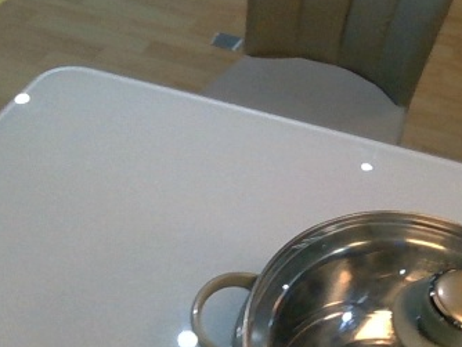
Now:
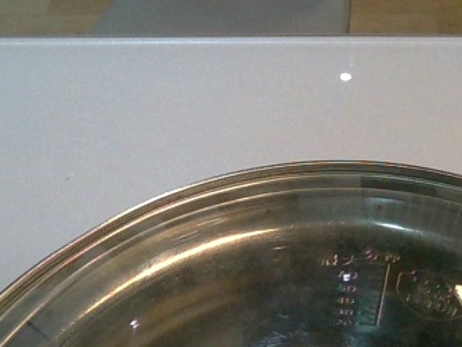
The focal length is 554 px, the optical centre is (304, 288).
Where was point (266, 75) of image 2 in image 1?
[365, 164]
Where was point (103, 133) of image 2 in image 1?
[261, 173]
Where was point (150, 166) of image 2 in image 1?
[289, 200]
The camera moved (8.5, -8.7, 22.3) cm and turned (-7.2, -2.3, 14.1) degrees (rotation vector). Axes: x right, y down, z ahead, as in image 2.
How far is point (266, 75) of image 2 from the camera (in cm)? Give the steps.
In image 1: (365, 164)
Lens distortion: small
With the camera's turn undone = (365, 164) rotated by (7.2, 2.3, -14.1) degrees = (348, 74)
Shift in x = 348 - 266 = 82 px
Pixels from centre = 348 - 304 = 44 px
Depth = (focal length · move right - pixels from centre · move ahead) / shift = (554 · 8.5 - 44 · 22.3) / 82 = (4709 - 981.2) / 82 = 3727.8 / 82 = 45.5 cm
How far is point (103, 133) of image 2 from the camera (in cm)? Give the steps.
In image 1: (261, 173)
Lens distortion: small
With the camera's turn undone = (261, 173) rotated by (7.2, 2.3, -14.1) degrees = (246, 111)
Shift in x = 246 - 103 = 143 px
Pixels from centre = 246 - 304 = -58 px
Depth = (focal length · move right - pixels from centre · move ahead) / shift = (554 · 8.5 - (-58) · 22.3) / 143 = (4709 - (-1293.4)) / 143 = 6002.4 / 143 = 42.0 cm
